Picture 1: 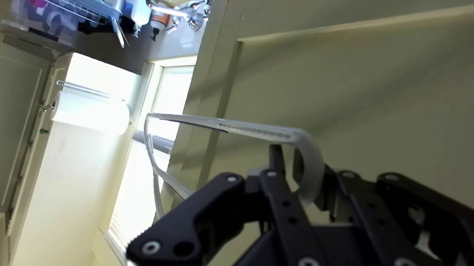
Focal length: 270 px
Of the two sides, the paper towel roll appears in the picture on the left.
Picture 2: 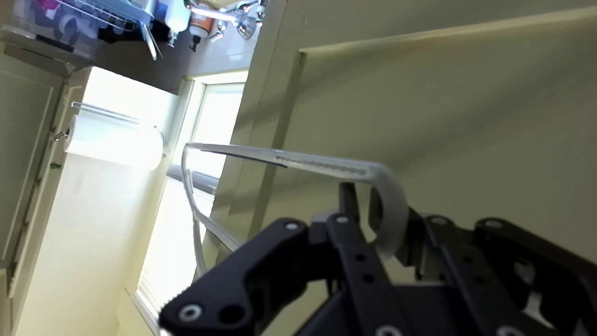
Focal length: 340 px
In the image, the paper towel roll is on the left.
